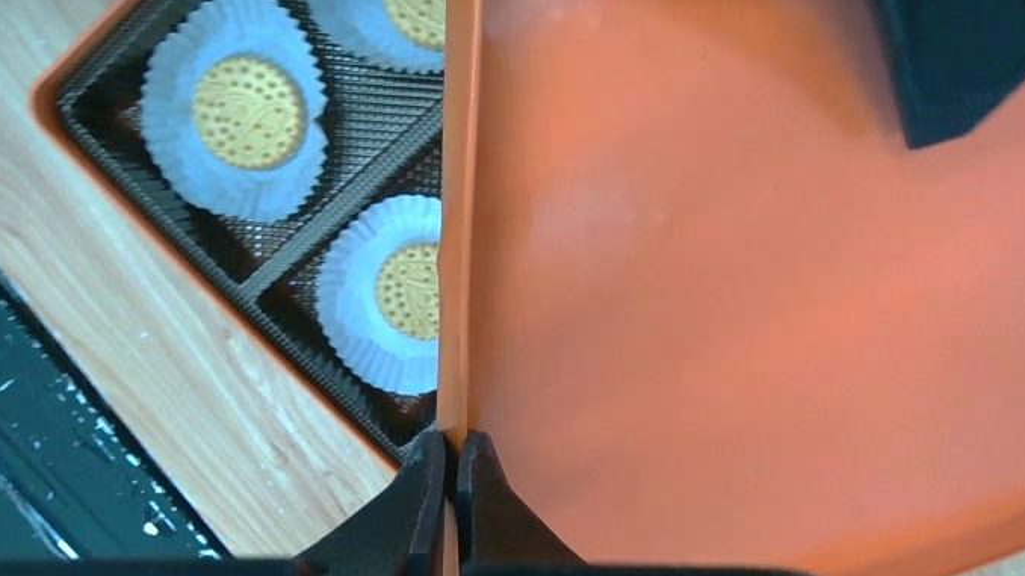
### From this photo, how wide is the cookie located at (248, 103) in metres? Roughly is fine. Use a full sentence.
From the image, the width of the cookie located at (248, 103) is estimated at 0.05 metres.

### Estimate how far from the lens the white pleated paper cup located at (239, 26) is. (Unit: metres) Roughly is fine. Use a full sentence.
Relative to the camera, the white pleated paper cup located at (239, 26) sits at a depth of 0.28 metres.

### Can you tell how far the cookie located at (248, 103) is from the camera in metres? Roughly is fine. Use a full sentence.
The range from the camera to the cookie located at (248, 103) is 0.29 metres.

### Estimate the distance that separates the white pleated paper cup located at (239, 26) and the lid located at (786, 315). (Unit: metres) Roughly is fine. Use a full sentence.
The direct distance between the white pleated paper cup located at (239, 26) and the lid located at (786, 315) works out to 0.25 metres.

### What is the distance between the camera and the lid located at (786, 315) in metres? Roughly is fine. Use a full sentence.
The depth of the lid located at (786, 315) is 0.18 metres.

